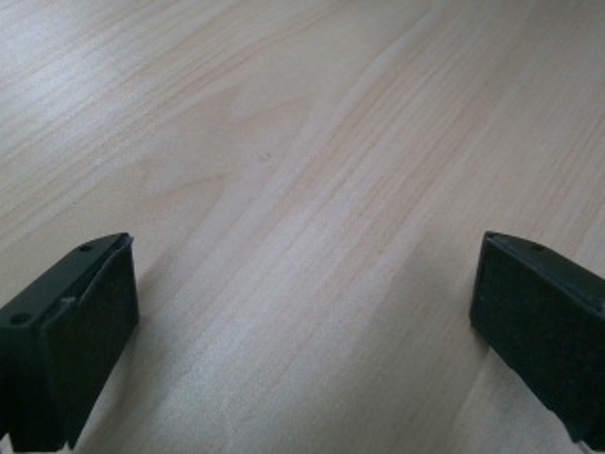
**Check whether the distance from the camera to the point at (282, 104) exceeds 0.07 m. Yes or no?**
yes

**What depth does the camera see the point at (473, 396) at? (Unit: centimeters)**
9.9 cm

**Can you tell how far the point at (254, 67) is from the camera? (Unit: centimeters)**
14.5 cm

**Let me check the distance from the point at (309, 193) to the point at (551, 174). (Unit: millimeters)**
75 mm

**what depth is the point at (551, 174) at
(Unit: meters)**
0.132 m

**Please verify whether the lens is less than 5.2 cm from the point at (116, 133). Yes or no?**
no

